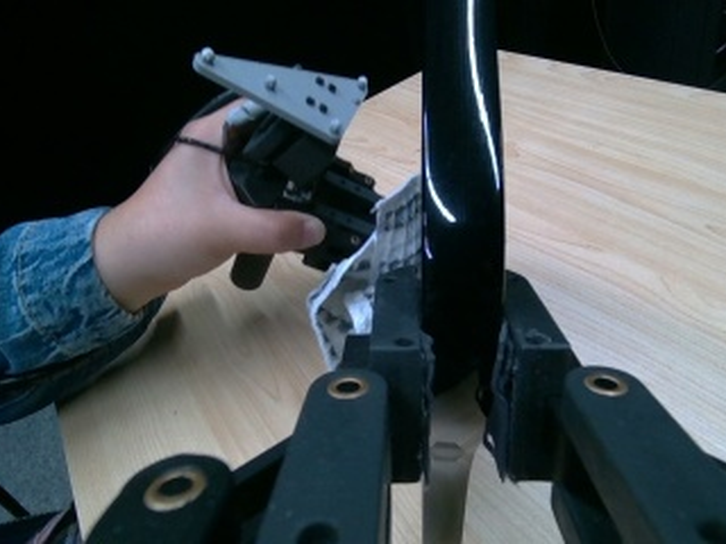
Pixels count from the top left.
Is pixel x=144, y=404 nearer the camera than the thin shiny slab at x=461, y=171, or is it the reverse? thin shiny slab at x=461, y=171
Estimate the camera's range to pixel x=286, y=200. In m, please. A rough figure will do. 0.27
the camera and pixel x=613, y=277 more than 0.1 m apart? Yes
